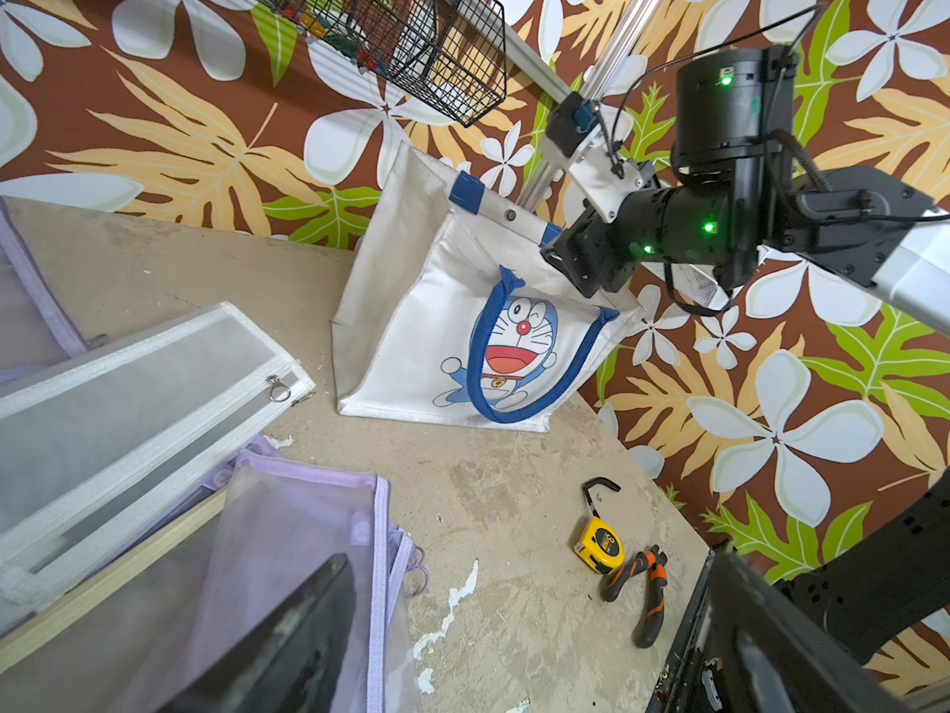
Operator: In 3D, how far are the fingertips from the canvas bag located at column 455, row 295?
Robot: Distance is 326 millimetres.
